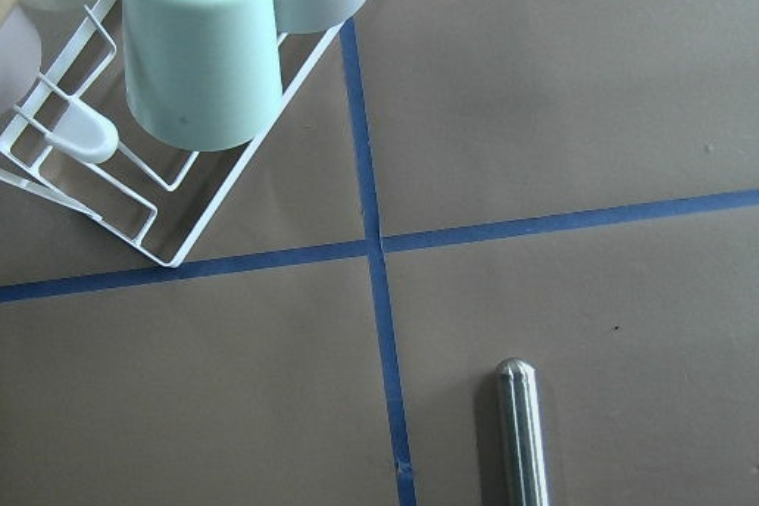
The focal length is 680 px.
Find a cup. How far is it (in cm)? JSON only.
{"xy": [199, 19], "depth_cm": 26.9}
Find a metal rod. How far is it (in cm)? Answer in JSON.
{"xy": [519, 402], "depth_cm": 38.9}
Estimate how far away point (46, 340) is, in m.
0.42
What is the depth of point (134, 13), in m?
0.27
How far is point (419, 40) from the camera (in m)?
0.42
